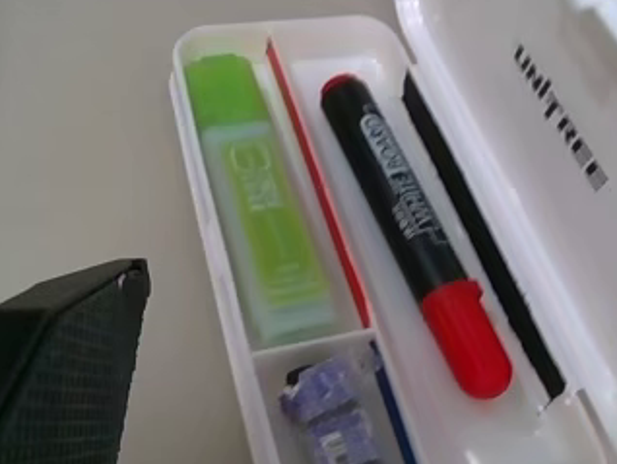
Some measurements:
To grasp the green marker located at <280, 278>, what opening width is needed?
1.0 inches
